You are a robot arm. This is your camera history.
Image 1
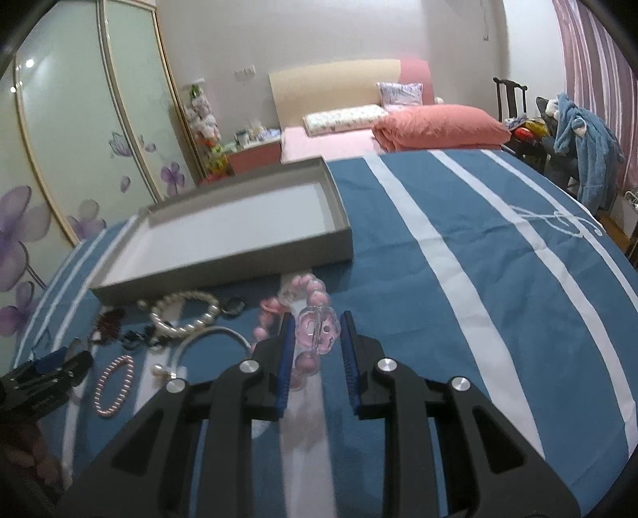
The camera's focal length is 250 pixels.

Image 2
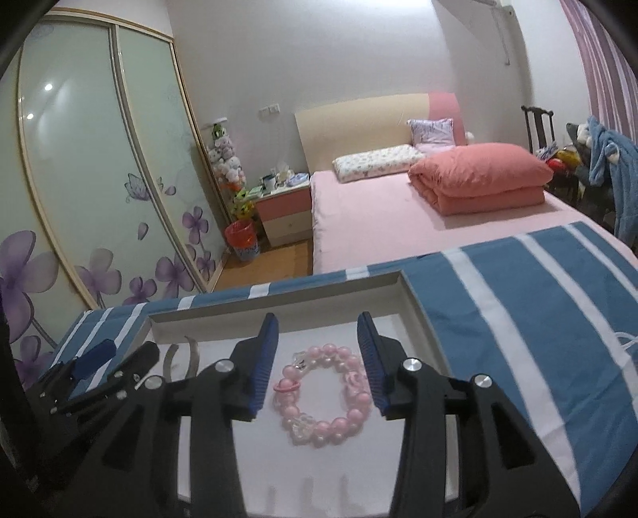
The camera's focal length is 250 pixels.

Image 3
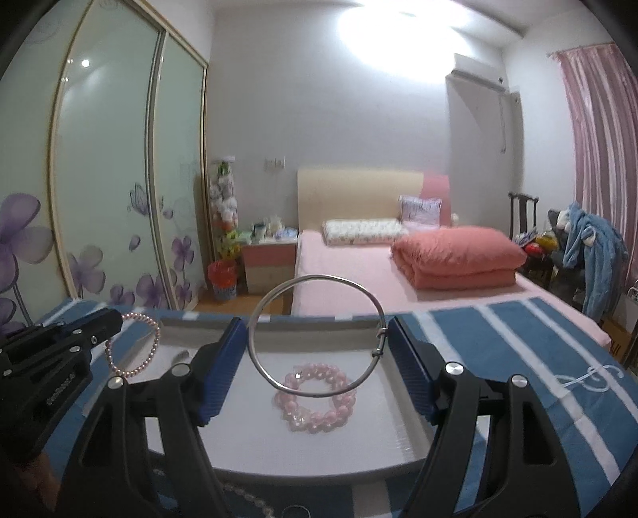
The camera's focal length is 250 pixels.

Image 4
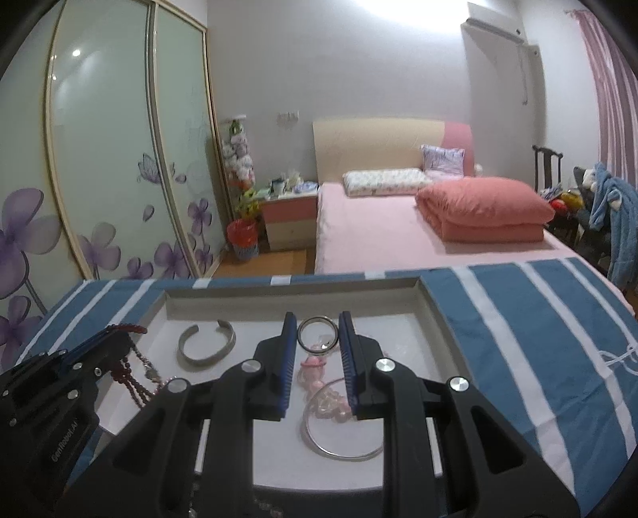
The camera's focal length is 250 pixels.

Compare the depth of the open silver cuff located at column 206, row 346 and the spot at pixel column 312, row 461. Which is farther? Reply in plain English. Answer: Probably the open silver cuff located at column 206, row 346.
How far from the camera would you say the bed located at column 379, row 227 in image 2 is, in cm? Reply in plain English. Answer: Looks like 102.0 cm.
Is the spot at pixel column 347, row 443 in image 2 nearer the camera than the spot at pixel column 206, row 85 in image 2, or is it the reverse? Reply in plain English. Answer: That would be the spot at pixel column 347, row 443 in image 2.
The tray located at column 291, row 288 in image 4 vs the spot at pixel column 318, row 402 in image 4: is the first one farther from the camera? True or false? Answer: true
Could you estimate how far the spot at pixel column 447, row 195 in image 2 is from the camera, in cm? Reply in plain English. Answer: It's about 91.3 cm away.
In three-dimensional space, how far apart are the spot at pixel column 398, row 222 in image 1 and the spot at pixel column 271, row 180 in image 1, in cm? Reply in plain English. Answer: Best guess: 20.8 cm.
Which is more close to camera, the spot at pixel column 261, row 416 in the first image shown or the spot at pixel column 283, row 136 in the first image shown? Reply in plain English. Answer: The spot at pixel column 261, row 416 in the first image shown is closest.
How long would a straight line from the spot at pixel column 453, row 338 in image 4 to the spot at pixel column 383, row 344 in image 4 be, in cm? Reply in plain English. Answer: I get 6.9 cm.
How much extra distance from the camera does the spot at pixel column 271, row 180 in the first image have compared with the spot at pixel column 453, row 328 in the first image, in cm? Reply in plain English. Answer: Estimated 20.9 cm.
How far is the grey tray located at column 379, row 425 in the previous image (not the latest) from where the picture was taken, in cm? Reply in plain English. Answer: It's 18.6 cm away.
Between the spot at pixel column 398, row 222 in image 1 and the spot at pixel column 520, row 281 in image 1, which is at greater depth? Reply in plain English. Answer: I think the spot at pixel column 398, row 222 in image 1.
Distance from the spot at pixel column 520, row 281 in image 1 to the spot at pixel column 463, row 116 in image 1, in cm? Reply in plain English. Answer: Around 121.3 cm.
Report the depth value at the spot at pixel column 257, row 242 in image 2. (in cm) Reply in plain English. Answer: It's 197.9 cm away.
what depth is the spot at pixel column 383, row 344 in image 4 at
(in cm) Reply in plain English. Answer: 22.1 cm from the camera.
